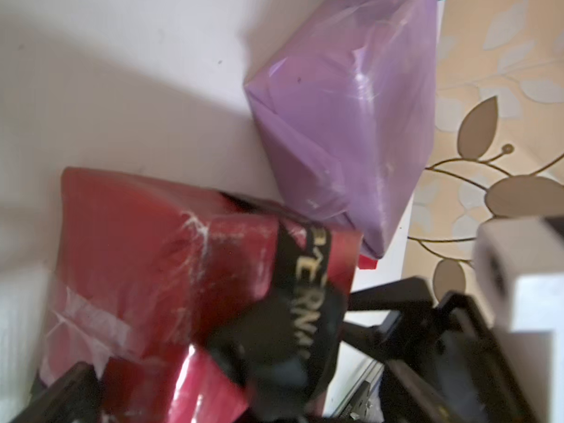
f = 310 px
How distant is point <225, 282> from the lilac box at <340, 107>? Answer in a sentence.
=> I'd say 112 millimeters.
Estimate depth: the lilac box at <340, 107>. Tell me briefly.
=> 165 millimeters, roughly.
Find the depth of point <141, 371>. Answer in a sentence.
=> That's 85 millimeters.
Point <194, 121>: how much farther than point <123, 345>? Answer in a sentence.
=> That's about 74 millimeters.
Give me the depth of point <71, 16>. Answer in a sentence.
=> Its depth is about 104 millimeters.
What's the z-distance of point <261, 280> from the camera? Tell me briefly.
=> Somewhere near 104 millimeters.
